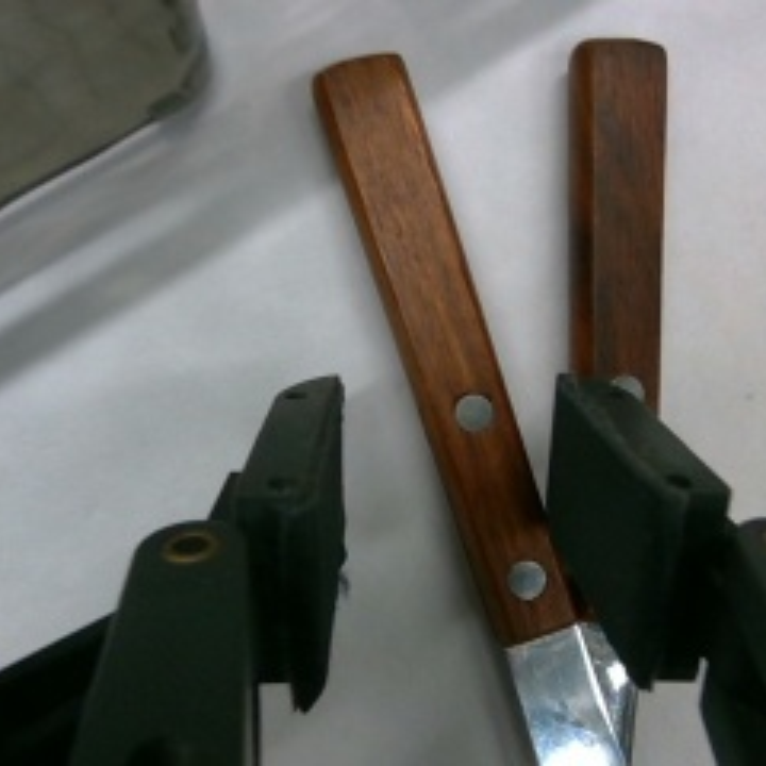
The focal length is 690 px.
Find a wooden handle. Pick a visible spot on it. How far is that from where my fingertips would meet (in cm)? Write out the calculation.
Where the fingertips would meet: pixel (455, 423), depth ≈ 11.2 cm
Wooden handle: pixel (362, 87), depth ≈ 11.2 cm
Forward = object depth - fingertip depth = 11.2 - 11.2 = 0.0 cm
Right of the fingertips ≈ -1.5 cm
Down from the fingertips ≈ -5.5 cm
Straight-line distance = sqrt(forward^2 + right^2 + down^2) = sqrt(0.0^2 + (-1.5)^2 + (-5.5)^2) = 5.7 cm
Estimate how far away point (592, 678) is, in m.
0.111
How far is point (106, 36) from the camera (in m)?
0.090
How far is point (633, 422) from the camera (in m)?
0.082
